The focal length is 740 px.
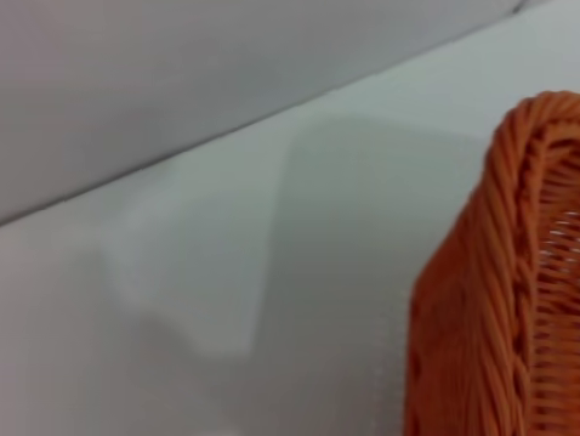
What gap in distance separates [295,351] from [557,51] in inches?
8.53

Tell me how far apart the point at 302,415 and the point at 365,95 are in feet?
0.512

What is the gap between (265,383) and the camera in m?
0.308

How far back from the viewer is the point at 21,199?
301 millimetres

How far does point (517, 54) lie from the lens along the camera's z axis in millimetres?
389

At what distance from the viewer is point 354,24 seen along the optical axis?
1.002 ft

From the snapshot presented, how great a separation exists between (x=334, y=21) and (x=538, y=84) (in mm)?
144

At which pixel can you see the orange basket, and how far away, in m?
[564,301], 0.324 m

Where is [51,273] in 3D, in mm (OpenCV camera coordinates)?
(-98, 23, 306)

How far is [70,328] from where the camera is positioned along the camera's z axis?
0.300 m

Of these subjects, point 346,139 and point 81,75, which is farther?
point 346,139

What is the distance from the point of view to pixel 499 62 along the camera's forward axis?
0.385m

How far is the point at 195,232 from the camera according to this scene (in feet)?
1.063

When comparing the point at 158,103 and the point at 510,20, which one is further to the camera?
the point at 510,20

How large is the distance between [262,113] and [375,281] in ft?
0.305

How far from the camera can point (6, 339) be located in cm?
29.4

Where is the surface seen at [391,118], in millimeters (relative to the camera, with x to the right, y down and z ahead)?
(50, -49, 362)
